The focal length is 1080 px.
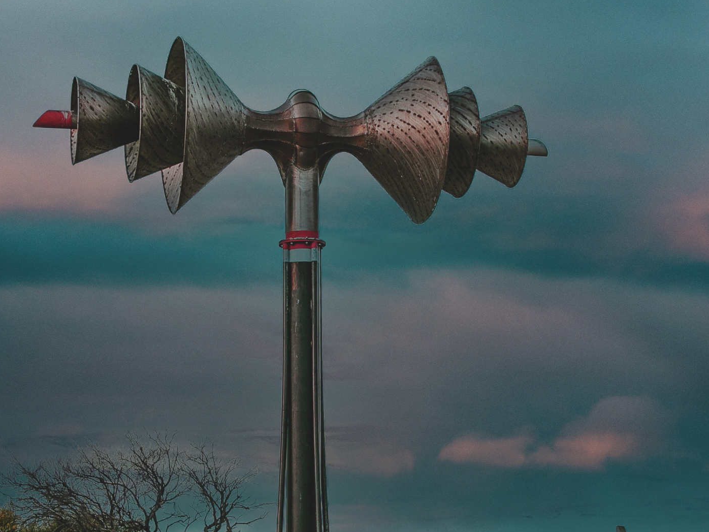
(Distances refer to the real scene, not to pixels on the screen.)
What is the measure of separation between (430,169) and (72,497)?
32.3 ft

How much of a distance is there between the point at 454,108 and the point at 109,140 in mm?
3554

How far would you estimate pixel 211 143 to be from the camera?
10310mm

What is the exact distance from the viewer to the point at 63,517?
1736cm

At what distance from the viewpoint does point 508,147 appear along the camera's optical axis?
38.9 ft

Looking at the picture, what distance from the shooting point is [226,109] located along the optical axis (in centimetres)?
1043

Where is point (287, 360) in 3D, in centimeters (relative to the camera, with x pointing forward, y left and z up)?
(1053, 66, -92)

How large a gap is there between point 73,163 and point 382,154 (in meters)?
3.03

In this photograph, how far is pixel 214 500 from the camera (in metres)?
17.5

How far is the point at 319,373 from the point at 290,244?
1.29 m

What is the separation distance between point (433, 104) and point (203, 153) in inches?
91.1

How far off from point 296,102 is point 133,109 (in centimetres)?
159

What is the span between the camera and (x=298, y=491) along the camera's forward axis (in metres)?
10.2

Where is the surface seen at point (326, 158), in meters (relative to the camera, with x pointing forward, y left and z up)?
(10.91, 0.28, 1.07)

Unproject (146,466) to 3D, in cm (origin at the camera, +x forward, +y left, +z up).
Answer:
(1744, 338, -325)

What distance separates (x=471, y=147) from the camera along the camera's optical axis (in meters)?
11.5

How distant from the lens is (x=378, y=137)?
35.4ft

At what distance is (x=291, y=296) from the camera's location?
10527 mm
